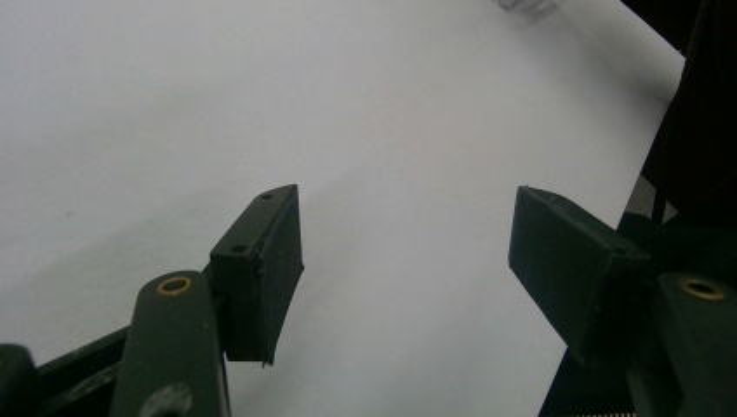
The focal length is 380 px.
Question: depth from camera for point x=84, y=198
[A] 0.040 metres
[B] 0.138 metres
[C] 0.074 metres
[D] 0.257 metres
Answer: [B]

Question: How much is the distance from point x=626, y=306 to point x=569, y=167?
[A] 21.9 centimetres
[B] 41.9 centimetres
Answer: [A]

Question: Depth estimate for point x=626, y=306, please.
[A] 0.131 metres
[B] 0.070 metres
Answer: [B]

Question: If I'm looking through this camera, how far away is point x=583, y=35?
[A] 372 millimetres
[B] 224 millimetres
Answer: [A]

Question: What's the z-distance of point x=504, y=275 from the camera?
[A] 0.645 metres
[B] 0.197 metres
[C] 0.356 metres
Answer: [B]

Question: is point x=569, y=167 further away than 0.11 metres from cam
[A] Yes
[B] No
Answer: [A]

